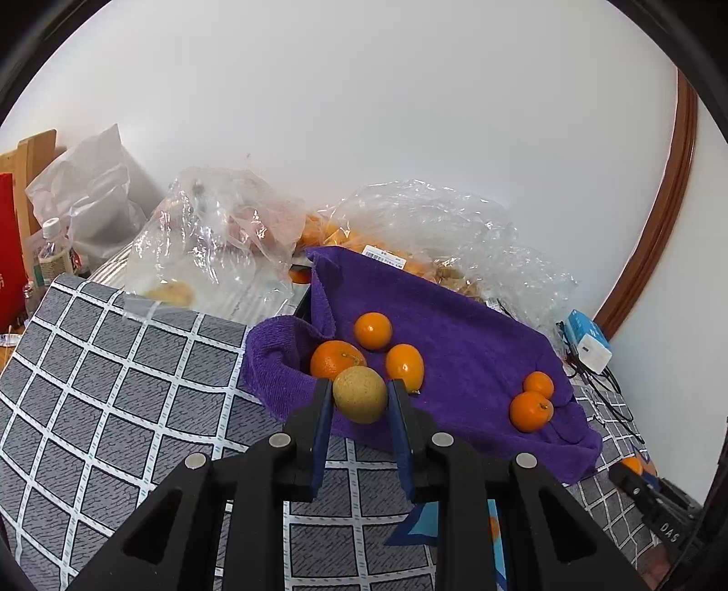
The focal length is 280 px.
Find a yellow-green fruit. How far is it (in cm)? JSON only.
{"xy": [360, 390], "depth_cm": 10.7}
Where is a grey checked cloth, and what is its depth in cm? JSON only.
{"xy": [140, 380], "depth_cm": 14.4}
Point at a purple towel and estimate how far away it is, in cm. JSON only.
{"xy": [478, 356], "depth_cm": 30.4}
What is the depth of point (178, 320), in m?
0.189
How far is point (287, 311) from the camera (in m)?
0.261
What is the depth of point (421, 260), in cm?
38.6
